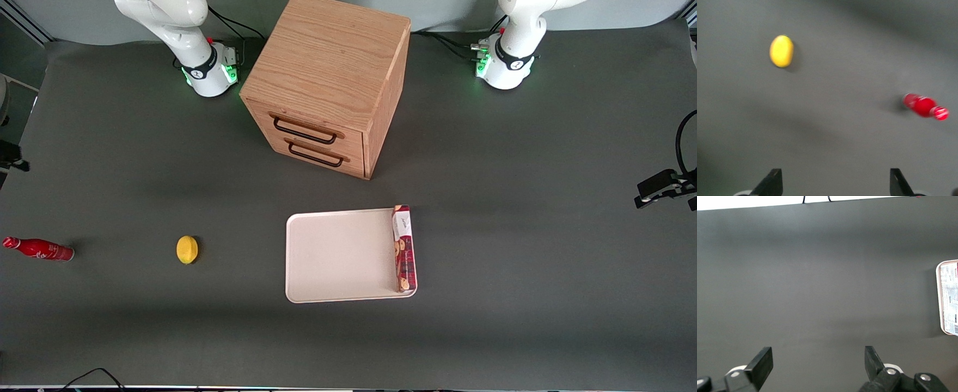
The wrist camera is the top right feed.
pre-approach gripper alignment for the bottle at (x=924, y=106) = Right by 19.0 cm and up by 2.5 cm.
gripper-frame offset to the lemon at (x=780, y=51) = Left by 16.2 cm, up by 16.0 cm and forward by 34.6 cm.
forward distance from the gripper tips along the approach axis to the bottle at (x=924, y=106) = 27.1 cm.
